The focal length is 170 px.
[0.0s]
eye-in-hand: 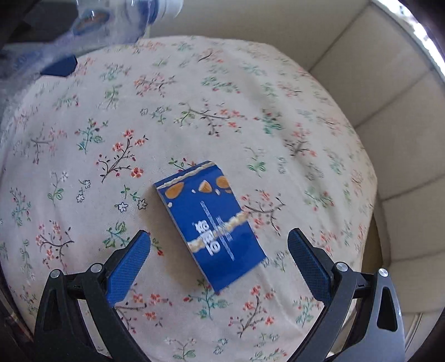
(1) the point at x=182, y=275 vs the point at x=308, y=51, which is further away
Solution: The point at x=308, y=51
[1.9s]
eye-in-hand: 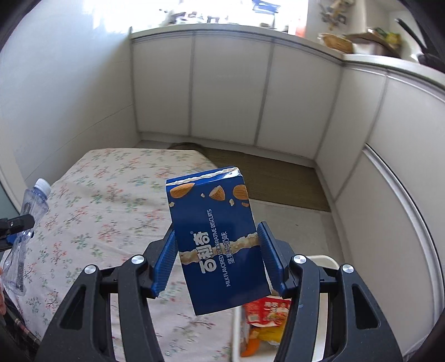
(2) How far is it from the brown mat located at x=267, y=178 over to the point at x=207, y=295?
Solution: About 33.6 inches
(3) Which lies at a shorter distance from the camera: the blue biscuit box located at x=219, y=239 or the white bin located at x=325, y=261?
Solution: The blue biscuit box
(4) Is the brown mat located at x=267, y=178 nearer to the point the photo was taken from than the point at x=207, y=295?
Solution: No
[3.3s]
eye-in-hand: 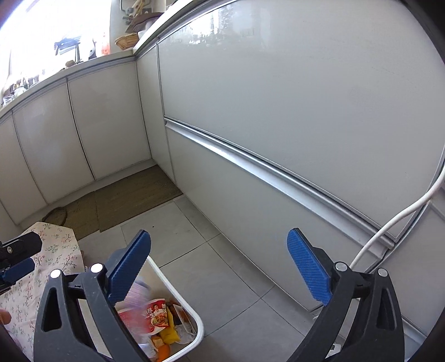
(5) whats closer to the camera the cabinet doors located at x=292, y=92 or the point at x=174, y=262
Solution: The cabinet doors located at x=292, y=92
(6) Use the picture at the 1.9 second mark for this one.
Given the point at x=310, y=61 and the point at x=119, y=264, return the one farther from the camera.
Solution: The point at x=310, y=61
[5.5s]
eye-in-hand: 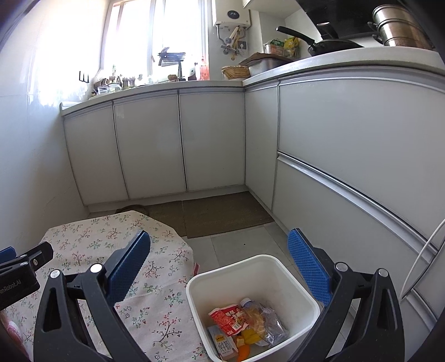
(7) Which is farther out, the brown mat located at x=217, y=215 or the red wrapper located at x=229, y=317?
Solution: The brown mat
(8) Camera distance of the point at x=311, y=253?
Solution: About 3.0 inches
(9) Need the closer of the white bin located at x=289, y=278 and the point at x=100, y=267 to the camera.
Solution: The point at x=100, y=267
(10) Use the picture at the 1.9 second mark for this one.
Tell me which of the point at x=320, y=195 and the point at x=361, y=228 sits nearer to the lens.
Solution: The point at x=361, y=228
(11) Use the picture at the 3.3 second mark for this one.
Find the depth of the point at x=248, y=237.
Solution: About 16.5 inches
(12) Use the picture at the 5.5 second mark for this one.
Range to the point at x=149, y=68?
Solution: About 48.5 inches
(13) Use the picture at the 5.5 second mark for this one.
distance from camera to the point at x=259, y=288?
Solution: About 16.0 inches
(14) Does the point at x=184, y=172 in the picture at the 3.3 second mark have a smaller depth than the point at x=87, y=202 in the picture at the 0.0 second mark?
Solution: No
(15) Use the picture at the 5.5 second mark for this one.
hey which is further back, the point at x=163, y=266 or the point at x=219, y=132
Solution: The point at x=219, y=132
